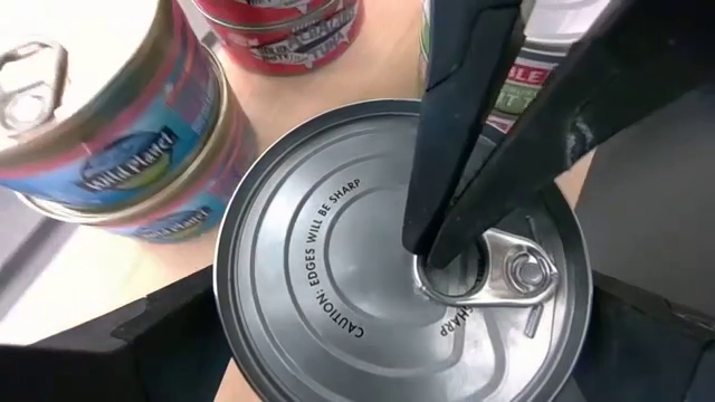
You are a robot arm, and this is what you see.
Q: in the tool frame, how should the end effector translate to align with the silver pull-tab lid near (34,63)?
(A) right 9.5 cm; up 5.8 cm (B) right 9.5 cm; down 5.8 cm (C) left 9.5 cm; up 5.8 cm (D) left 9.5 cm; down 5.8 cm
(C) left 9.5 cm; up 5.8 cm
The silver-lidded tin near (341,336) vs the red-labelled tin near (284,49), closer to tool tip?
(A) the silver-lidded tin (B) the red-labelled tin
(A) the silver-lidded tin
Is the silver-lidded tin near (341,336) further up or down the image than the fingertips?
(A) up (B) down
(B) down
